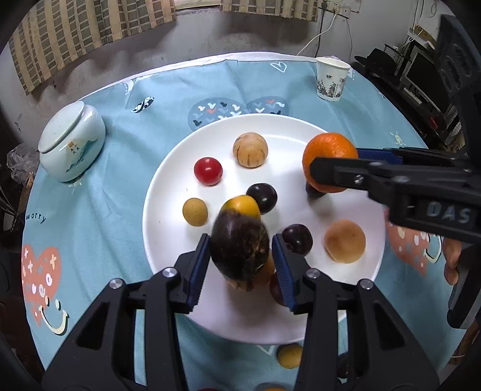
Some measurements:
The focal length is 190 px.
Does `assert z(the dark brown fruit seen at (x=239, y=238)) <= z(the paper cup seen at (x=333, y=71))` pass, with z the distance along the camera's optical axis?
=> yes
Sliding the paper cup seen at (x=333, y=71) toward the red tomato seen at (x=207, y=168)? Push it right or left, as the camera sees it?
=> left
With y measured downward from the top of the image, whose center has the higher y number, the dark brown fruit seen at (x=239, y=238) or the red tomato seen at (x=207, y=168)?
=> the dark brown fruit
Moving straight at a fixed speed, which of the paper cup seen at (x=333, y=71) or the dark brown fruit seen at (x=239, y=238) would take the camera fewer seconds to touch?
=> the dark brown fruit
